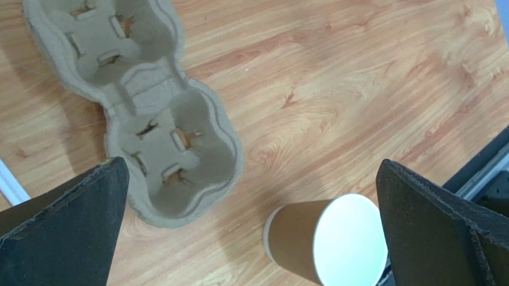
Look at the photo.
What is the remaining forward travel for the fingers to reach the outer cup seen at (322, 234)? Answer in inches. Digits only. 3.1
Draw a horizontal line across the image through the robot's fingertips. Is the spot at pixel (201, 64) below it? no
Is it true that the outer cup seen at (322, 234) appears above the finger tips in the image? no
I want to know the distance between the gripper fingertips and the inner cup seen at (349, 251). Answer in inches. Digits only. 10.3
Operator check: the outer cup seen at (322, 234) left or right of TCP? right
